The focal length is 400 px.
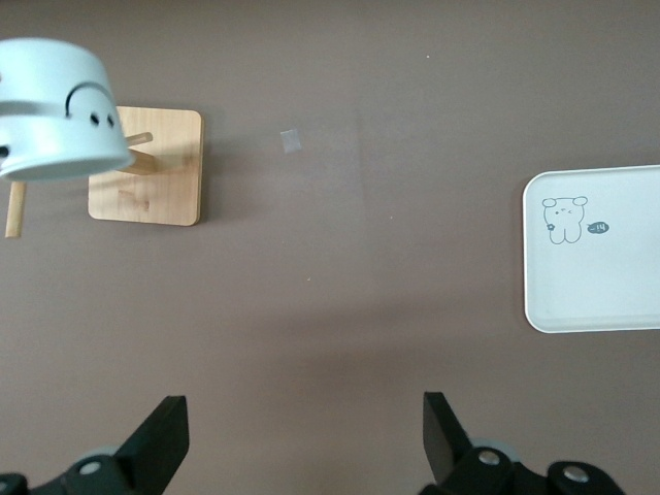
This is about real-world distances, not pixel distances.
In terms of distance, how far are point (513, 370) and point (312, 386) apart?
286 mm

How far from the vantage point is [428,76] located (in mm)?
537

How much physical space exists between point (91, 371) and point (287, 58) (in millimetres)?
543

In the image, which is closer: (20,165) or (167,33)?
(20,165)

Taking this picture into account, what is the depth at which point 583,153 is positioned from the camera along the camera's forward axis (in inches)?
20.95

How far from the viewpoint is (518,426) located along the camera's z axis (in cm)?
56.7

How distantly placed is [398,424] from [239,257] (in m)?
0.33

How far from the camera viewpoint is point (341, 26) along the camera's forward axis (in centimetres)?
53.8

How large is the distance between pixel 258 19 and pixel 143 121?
8.35 inches

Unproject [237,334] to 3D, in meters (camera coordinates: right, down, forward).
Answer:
(-0.139, 0.120, 0.581)

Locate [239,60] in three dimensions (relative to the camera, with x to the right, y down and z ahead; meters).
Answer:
(-0.129, -0.265, 0.550)

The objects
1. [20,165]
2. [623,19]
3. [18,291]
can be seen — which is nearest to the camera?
[20,165]

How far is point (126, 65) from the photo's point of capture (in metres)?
0.56

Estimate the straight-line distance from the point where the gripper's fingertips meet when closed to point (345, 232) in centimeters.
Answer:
40.7

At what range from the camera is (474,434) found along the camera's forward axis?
57.2cm

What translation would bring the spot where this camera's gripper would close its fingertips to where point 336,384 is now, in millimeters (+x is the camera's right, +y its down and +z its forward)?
(15, 129, 414)

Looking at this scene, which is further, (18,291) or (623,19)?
(18,291)

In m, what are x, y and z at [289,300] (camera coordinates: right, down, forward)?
(-0.063, 0.069, 0.573)

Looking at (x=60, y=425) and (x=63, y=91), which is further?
(x=60, y=425)

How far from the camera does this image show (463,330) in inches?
22.10

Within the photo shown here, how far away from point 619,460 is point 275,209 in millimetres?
601

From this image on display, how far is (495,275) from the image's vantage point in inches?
21.74

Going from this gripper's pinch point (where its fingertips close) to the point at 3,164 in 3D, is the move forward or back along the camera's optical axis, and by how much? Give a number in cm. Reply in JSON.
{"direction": "forward", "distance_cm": 11.5}

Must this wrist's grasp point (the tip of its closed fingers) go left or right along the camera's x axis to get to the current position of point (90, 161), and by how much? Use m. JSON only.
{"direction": "left", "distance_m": 0.175}

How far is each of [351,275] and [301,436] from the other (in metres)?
0.25

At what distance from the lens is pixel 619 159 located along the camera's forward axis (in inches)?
20.88

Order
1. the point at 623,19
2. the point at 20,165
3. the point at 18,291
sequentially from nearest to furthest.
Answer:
the point at 20,165 < the point at 623,19 < the point at 18,291
